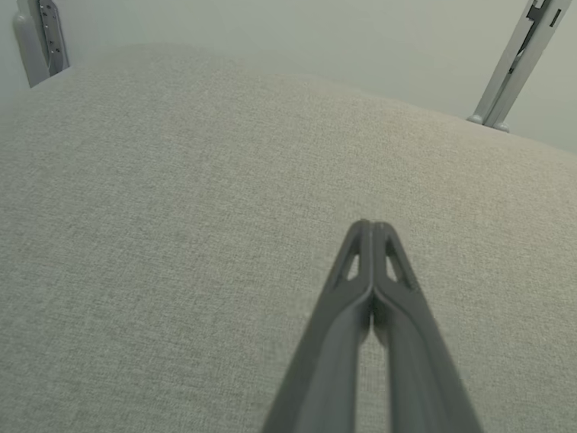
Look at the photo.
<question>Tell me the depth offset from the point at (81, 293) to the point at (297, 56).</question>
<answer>605 mm</answer>
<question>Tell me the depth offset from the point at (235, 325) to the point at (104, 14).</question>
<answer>650 mm</answer>
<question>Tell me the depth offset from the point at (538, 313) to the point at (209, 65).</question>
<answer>221 mm</answer>
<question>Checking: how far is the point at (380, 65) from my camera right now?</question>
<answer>802 mm</answer>
